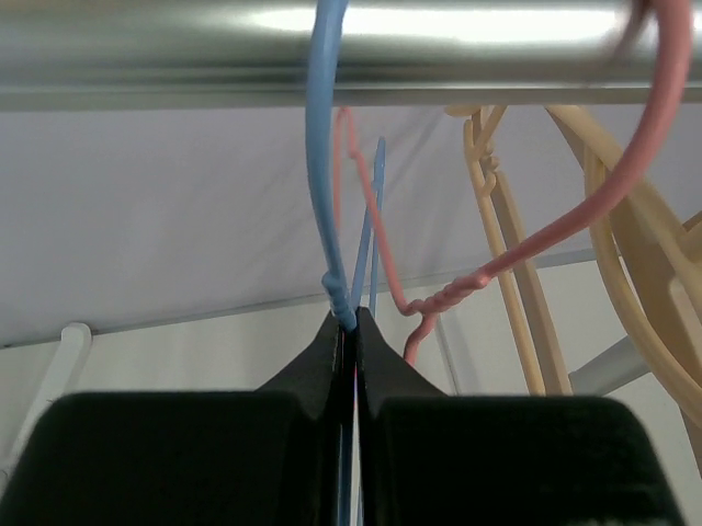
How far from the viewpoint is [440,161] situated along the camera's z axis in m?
0.434

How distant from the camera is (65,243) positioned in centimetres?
42.2

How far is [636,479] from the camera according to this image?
1.21 inches

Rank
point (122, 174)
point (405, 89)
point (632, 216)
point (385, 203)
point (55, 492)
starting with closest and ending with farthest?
point (55, 492) → point (405, 89) → point (632, 216) → point (122, 174) → point (385, 203)

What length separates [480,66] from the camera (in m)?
0.071

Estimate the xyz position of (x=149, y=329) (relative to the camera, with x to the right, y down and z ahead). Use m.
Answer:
(-0.276, 0.085, 0.574)

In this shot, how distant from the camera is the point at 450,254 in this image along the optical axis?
59.6 centimetres

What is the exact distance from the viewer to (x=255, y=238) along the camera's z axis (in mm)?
477

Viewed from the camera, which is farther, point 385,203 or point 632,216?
point 385,203

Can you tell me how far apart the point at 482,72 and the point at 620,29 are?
0.024 metres

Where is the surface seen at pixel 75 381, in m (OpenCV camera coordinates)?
(-0.348, 0.144, 0.528)

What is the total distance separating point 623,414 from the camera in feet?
0.114

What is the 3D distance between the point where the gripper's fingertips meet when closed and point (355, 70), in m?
0.094

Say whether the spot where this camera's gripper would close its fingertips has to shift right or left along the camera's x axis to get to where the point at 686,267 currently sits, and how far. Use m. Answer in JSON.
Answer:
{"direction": "right", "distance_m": 0.113}

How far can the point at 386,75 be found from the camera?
2.80 inches

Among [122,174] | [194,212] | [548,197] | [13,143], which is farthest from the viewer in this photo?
[548,197]

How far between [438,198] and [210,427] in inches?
18.66

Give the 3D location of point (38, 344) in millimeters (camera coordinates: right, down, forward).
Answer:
(-413, 102, 554)

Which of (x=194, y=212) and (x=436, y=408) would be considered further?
(x=194, y=212)

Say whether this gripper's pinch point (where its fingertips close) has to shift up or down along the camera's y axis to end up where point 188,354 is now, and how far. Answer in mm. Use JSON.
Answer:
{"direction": "down", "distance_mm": 97}

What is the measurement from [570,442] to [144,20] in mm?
75

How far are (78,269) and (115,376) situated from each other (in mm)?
158

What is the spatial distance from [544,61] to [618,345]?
0.226 meters

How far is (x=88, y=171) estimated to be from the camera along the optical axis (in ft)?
1.161

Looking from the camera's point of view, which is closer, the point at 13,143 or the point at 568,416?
the point at 568,416

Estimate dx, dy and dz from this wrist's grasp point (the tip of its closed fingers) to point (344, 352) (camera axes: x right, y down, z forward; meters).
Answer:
(-0.001, 0.004, -0.041)

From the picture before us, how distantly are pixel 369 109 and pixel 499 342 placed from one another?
1.241 feet
